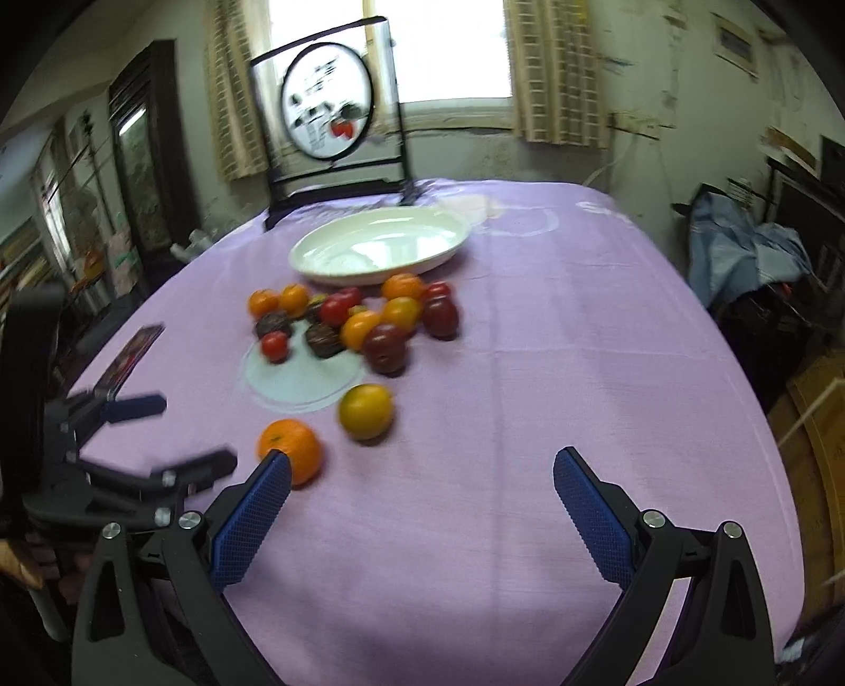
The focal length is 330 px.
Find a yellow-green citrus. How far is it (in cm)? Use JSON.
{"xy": [365, 412], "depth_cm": 21.3}
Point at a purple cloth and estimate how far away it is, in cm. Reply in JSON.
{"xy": [528, 369], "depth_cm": 26.1}
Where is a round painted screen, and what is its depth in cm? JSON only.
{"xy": [328, 100], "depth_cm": 50.7}
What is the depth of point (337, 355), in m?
0.302
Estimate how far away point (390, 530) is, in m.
0.174
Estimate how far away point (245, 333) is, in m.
0.352
